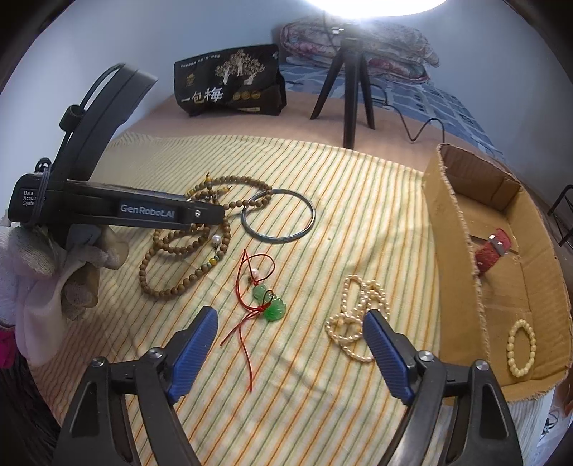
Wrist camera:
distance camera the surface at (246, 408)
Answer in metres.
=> 0.118 metres.
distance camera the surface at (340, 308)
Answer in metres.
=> 0.156 metres.
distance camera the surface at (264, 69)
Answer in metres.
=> 0.292 metres.
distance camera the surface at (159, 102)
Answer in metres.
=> 0.463 metres.
